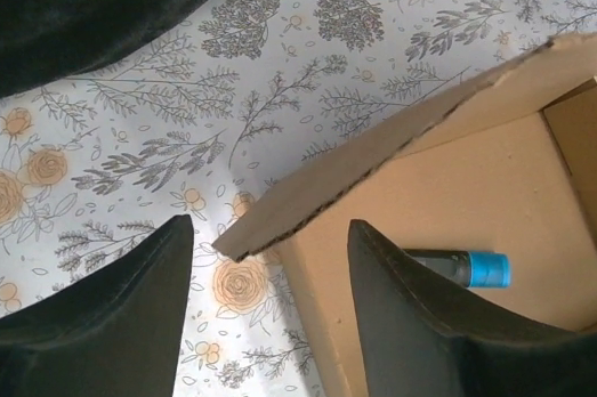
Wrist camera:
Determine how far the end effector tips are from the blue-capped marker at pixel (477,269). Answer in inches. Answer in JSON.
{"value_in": 10.3}
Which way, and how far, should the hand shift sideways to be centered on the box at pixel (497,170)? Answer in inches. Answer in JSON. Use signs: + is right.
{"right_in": 7.1}
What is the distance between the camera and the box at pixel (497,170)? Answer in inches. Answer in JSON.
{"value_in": 15.8}
